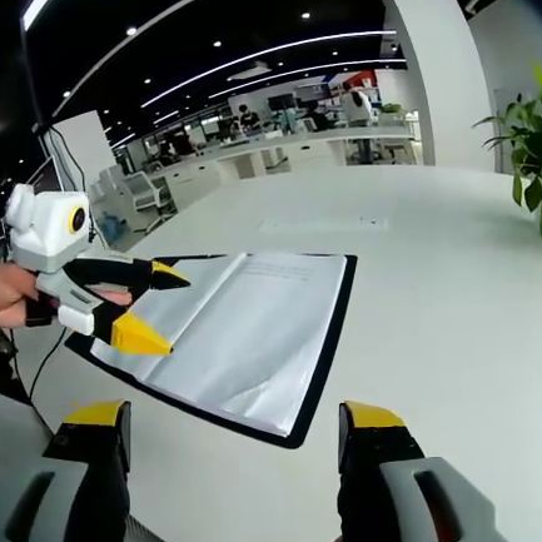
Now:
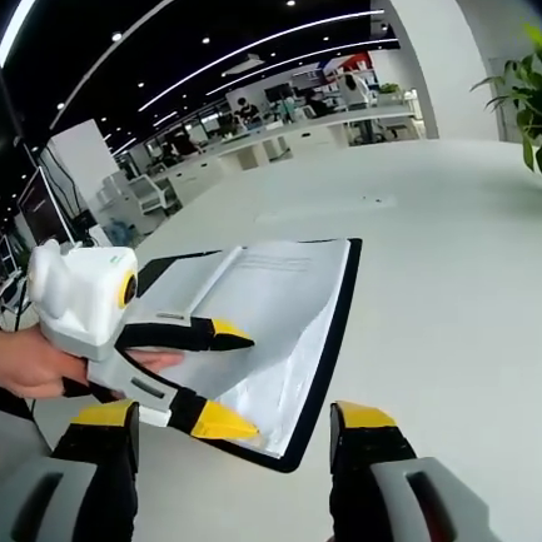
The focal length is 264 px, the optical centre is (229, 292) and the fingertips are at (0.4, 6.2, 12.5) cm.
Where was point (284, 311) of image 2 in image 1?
[287, 315]
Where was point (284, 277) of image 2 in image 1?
[287, 284]
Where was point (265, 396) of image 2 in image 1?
[269, 390]
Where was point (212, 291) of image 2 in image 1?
[218, 293]
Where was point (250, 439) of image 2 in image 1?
[257, 422]
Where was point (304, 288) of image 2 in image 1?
[305, 296]
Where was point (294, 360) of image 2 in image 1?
[294, 361]
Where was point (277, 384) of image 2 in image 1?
[279, 381]
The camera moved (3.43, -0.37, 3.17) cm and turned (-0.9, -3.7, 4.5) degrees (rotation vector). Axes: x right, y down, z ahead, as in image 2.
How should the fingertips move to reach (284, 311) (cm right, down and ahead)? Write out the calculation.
Same point in image 1: (287, 315)
Lens distortion: small
Without the rotation = (287, 315) rotated by (0.9, 3.7, -4.5) degrees = (307, 306)
Parallax in x = 307 - 284 = 23 px
Pixels from centre = 307 - 229 = 78 px
Depth = (focal length · move right - pixels from centre · move ahead) / parallax = (264 · 3.43 - 78 · 3.17) / 23 = (905.52 - 247.26) / 23 = 658.26 / 23 = 28.6 cm
Right of the camera = (x - centre x) · depth / focal length = (284 - 229) · 28.6 / 264 = 6.0 cm
Down from the camera = (y - centre y) · depth / focal length = (311 - 292) · 28.6 / 264 = 2.1 cm
From the fingertips = (right, down, depth) - fingertips = (6.0, 2.1, 28.6) - (0.4, 6.2, 12.5) = (5.6, -4.1, 16.1) cm
Is that point where the fingertips would close? no
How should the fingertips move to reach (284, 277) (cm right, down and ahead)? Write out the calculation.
Same point in image 1: (287, 284)
Lens distortion: small
Without the rotation = (287, 284) rotated by (0.9, 3.7, -4.5) degrees = (304, 274)
Parallax in x = 304 - 284 = 20 px
Pixels from centre = 304 - 229 = 75 px
Depth = (focal length · move right - pixels from centre · move ahead) / parallax = (264 · 3.43 - 75 · 3.17) / 20 = (905.52 - 237.75) / 20 = 667.77 / 20 = 33.4 cm
Right of the camera ≈ 7.1 cm
Down from the camera ≈ -2.0 cm
From the fingertips = (right, down, depth) - fingertips = (7.1, -2.0, 33.4) - (0.4, 6.2, 12.5) = (6.7, -8.2, 20.9) cm
Is that point where the fingertips would close? no
